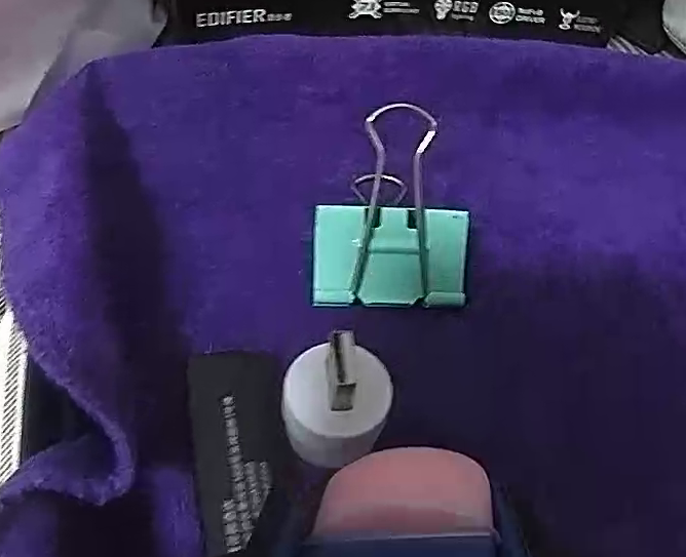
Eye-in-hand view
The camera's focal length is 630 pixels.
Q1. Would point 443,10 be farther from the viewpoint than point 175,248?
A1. yes

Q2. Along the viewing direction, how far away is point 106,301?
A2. around 13.7 cm

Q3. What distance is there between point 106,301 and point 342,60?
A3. around 11.0 cm

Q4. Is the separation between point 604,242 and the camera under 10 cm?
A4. no

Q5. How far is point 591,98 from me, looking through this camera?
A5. around 21.6 cm

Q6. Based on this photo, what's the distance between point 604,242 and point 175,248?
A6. around 13.4 cm

